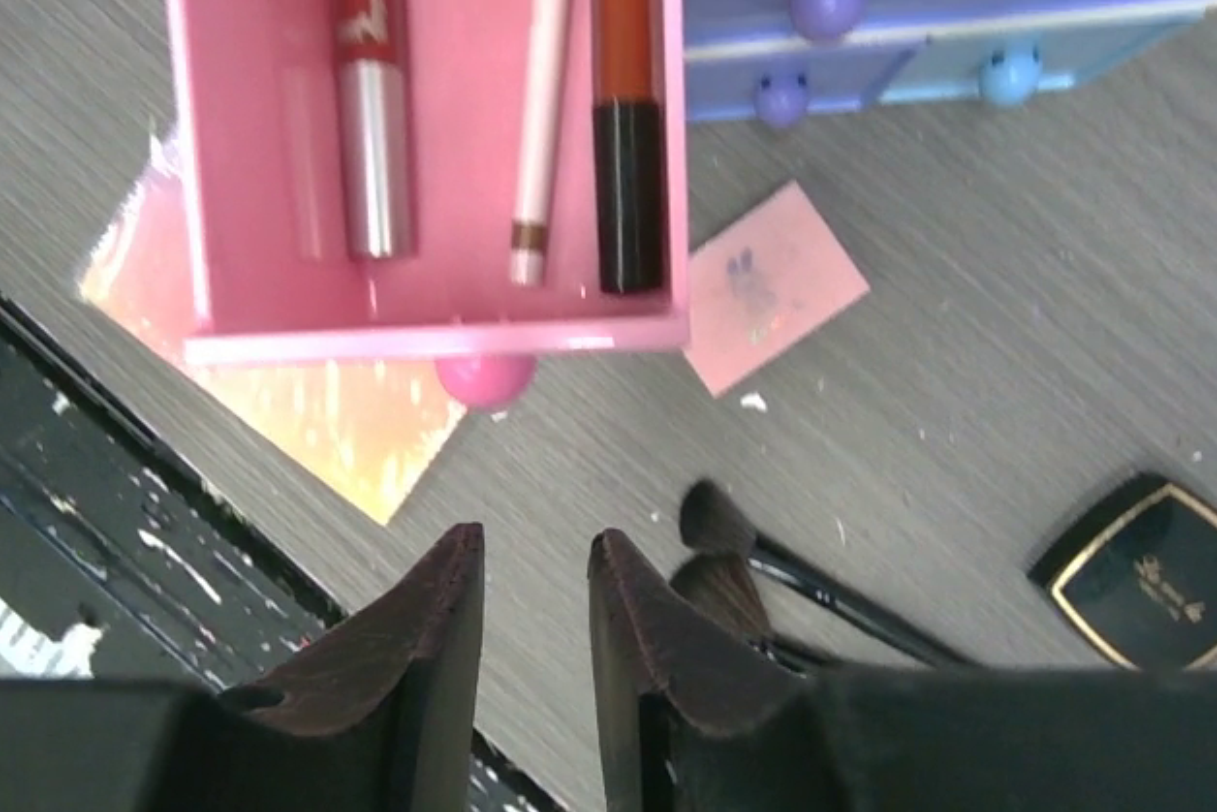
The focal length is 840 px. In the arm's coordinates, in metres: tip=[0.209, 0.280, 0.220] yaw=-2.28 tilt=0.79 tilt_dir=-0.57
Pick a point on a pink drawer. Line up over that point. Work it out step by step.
Pink drawer: at (293, 305)
Going straight down, the gripper lands at: (608, 439)
Gap right in the image ≈ -0.044 m
Gap up in the image ≈ 0.042 m
Image right, in the arm's axes = (cos(yaw), sin(yaw)) = (cos(-2.28), sin(-2.28)) = (-0.651, -0.759)
Image up, in the arm's axes = (-sin(yaw), cos(yaw)) = (0.759, -0.651)
Move = gap right × image right + gap up × image up = -0.044 × (-0.651, -0.759) + 0.042 × (0.759, -0.651) = (0.061, 0.006) m
Target = tip + move = (0.209, 0.280) + (0.061, 0.006) = (0.270, 0.286) m
Length of the move = √(0.061² + 0.006²) = 0.061 m
Lined up to begin with (within 0.02 m)? 0.061 ≥ 0.02, so no
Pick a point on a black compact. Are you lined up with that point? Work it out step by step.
Black compact: at (1154, 576)
Going straight down, the gripper lands at: (608, 439)
Gap right in the image ≈ 0.209 m
Gap up in the image ≈ -0.050 m
Image right, in the arm's axes = (cos(yaw), sin(yaw)) = (cos(-2.28), sin(-2.28)) = (-0.651, -0.759)
Image up, in the arm's axes = (-sin(yaw), cos(yaw)) = (0.759, -0.651)
Move = gap right × image right + gap up × image up = 0.209 × (-0.651, -0.759) + (-0.050) × (0.759, -0.651) = (-0.174, -0.126) m
Target = tip + move = (0.209, 0.280) + (-0.174, -0.126) = (0.035, 0.154) m
Length of the move = √((-0.174)² + (-0.126)²) = 0.215 m
Lined up (within 0.02 m)? 0.215 ≥ 0.02, so no
